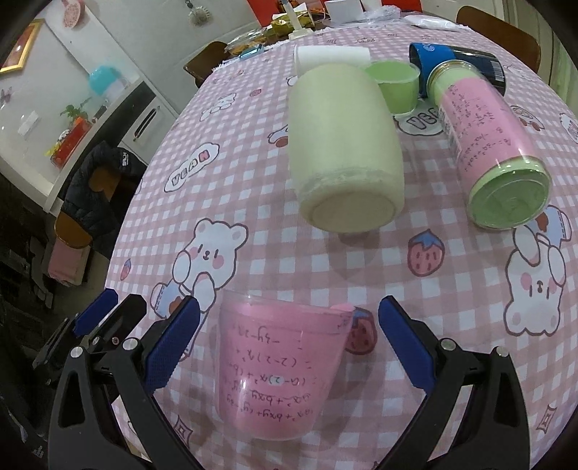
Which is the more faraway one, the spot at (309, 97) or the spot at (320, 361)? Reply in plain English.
Out of the spot at (309, 97) and the spot at (320, 361), the one further from the camera is the spot at (309, 97).
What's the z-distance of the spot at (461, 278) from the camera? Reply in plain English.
The spot at (461, 278) lies at roughly 4.3 inches from the camera.
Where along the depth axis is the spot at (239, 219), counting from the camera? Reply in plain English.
From where the picture was taken, the spot at (239, 219) is about 7.7 inches away.
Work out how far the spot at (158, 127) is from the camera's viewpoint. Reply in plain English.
The distance between the lens and the spot at (158, 127) is 42.3 inches.
